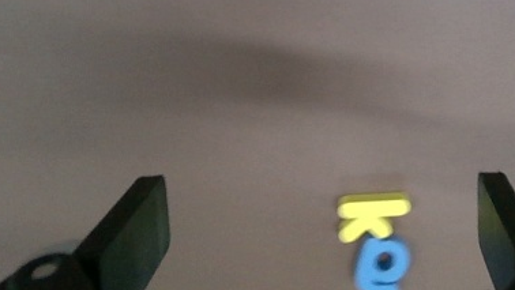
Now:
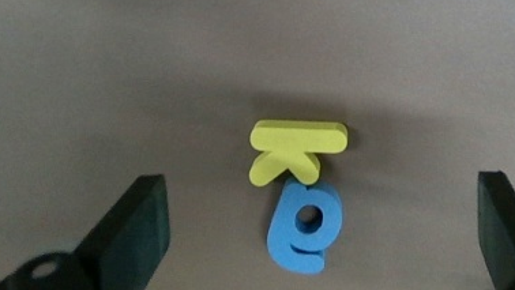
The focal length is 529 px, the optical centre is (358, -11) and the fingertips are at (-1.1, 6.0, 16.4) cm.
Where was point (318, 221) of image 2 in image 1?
[391, 262]
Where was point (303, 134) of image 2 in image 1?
[377, 204]
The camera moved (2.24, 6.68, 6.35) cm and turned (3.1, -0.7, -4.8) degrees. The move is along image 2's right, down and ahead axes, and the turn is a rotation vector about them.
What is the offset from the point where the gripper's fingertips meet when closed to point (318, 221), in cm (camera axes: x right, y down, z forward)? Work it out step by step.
Match in image 1: (391, 262)
Lens distortion: small
Without the rotation = (391, 262) rotated by (-3.1, 0.7, 4.8) degrees = (374, 302)
Disparity in y = 302 − 221 = 81 px
Pixels from centre = 302 − (-11) = 313 px
Depth = (focal length × move down − pixels from centre × move ahead) ÷ disparity = (529 × 6.68 − 313 × 6.35) ÷ 81 = (3533.72 − 1987.55) ÷ 81 = 1546.17 ÷ 81 = 19.1 cm
Right of the camera = (x − centre x) × depth ÷ focal length = (318 − 358) × 19.1 ÷ 529 = -1.4 cm
Down from the camera = (y − centre y) × depth ÷ focal length = (221 − (-11)) × 19.1 ÷ 529 = 8.4 cm
Offset = (right, down, depth) − fingertips = (-1.4, 8.4, 19.1) − (-1.1, 6.0, 16.4) = (-0.3, 2.4, 2.7) cm
Between the fingers? no
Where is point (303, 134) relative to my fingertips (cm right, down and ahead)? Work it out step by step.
Match in image 1: (377, 204)
Lens distortion: small
Without the rotation = (377, 204) rotated by (-3.1, 0.7, 4.8) degrees = (364, 239)
Disparity in y = 239 − 134 = 105 px
Pixels from centre = 239 − (-11) = 250 px
Depth = (focal length × move down − pixels from centre × move ahead) ÷ disparity = (529 × 6.68 − 250 × 6.35) ÷ 105 = (3533.72 − 1587.5) ÷ 105 = 1946.22 ÷ 105 = 18.5 cm
Right of the camera = (x − centre x) × depth ÷ focal length = (303 − 358) × 18.5 ÷ 529 = -1.9 cm
Down from the camera = (y − centre y) × depth ÷ focal length = (134 − (-11)) × 18.5 ÷ 529 = 5.1 cm
Offset = (right, down, depth) − fingertips = (-1.9, 5.1, 18.5) − (-1.1, 6.0, 16.4) = (-0.8, -0.9, 2.1) cm
Between the fingers? no
